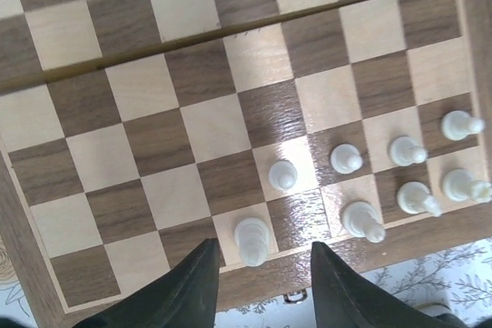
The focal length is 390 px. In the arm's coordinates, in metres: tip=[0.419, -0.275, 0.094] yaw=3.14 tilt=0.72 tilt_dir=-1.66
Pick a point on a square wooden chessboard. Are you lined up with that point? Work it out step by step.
Square wooden chessboard: pixel (124, 154)
Going straight down, the gripper lands at: (258, 214)
Offset right in the picture ~ -0.070 m
Offset up in the picture ~ 0.034 m
Picture right, in the arm's axes = (cos(yaw), sin(yaw)) = (cos(3.14), sin(3.14)) = (-1.000, 0.002)
Picture up, in the arm's axes = (-sin(yaw), cos(yaw)) = (-0.002, -1.000)
Move = offset right * picture right + offset up * picture up = -0.070 * (-1.000, 0.002) + 0.034 * (-0.002, -1.000) = (0.070, -0.034) m
Target = tip + move = (0.419, -0.275) + (0.070, -0.034) = (0.489, -0.309) m
Length of the move = sqrt(0.070**2 + (-0.034)**2) = 0.078 m
Lined up (within 0.02 m)? 0.078 >= 0.02, so no
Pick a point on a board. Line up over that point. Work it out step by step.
Board: pixel (17, 31)
Going straight down, the gripper lands at: (258, 214)
Offset right in the picture ~ -0.119 m
Offset up in the picture ~ 0.094 m
Picture right, in the arm's axes = (cos(yaw), sin(yaw)) = (cos(3.14), sin(3.14)) = (-1.000, 0.002)
Picture up, in the arm's axes = (-sin(yaw), cos(yaw)) = (-0.002, -1.000)
Move = offset right * picture right + offset up * picture up = -0.119 * (-1.000, 0.002) + 0.094 * (-0.002, -1.000) = (0.119, -0.094) m
Target = tip + move = (0.419, -0.275) + (0.119, -0.094) = (0.538, -0.369) m
Length of the move = sqrt(0.119**2 + (-0.094)**2) = 0.152 m
Lined up before the move (within 0.02 m)? 0.152 >= 0.02, so no
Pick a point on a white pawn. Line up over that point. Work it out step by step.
White pawn: pixel (362, 224)
Going straight down, the gripper lands at: (258, 214)
Offset right in the picture ~ 0.056 m
Offset up in the picture ~ -0.004 m
Picture right, in the arm's axes = (cos(yaw), sin(yaw)) = (cos(3.14), sin(3.14)) = (-1.000, 0.002)
Picture up, in the arm's axes = (-sin(yaw), cos(yaw)) = (-0.002, -1.000)
Move = offset right * picture right + offset up * picture up = 0.056 * (-1.000, 0.002) + (-0.004) * (-0.002, -1.000) = (-0.056, 0.004) m
Target = tip + move = (0.419, -0.275) + (-0.056, 0.004) = (0.363, -0.271) m
Length of the move = sqrt((-0.056)**2 + 0.004**2) = 0.056 m
Lined up before the move (within 0.02 m)? 0.056 >= 0.02, so no
